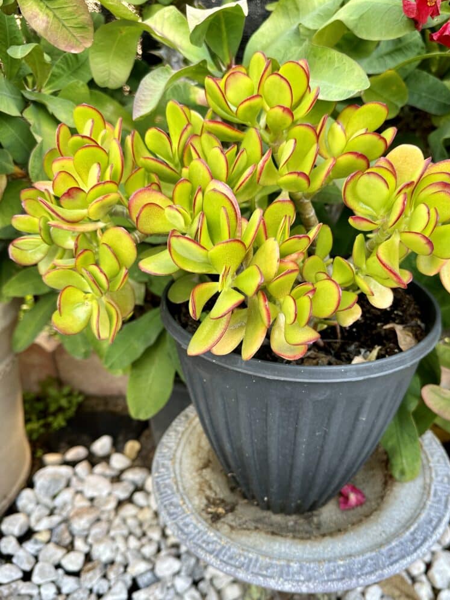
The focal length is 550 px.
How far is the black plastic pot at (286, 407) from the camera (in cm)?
64.0
